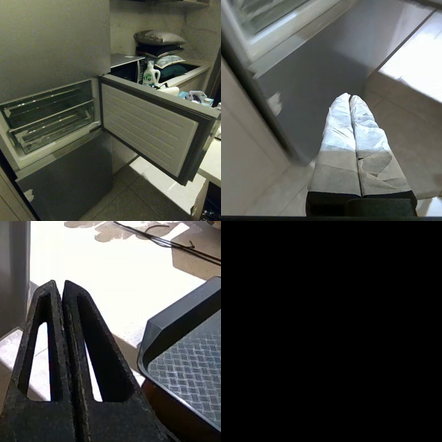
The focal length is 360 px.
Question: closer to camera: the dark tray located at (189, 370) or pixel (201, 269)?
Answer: The dark tray located at (189, 370).

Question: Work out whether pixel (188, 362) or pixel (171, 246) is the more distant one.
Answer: Pixel (171, 246).

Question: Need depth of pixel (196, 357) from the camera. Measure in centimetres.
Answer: 50.4 cm.

